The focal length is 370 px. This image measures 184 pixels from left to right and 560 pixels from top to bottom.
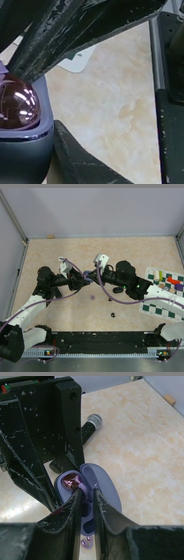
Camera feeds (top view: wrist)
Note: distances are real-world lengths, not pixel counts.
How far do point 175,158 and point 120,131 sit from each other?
0.071 meters

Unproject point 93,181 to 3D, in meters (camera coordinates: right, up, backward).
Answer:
(0.000, -0.020, -0.086)

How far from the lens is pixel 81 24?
0.133 metres

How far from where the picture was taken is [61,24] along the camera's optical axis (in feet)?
0.360

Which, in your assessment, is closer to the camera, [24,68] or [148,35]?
[24,68]

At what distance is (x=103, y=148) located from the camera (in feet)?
1.483

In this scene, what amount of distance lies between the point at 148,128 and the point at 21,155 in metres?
0.405

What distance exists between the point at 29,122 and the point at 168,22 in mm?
573

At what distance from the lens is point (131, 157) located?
0.459m

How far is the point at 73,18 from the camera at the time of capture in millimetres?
115

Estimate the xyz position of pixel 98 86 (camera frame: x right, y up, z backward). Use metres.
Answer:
(0.006, 0.008, -0.514)

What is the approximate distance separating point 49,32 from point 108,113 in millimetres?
384

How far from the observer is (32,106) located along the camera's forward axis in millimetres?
107

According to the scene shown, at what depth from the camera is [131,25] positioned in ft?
0.503

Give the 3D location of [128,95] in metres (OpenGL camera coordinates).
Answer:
(0.046, -0.005, -0.521)

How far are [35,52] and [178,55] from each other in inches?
19.28

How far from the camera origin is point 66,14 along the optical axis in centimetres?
10.9

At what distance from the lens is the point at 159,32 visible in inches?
24.71

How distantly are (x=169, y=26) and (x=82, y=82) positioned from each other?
21.1 centimetres
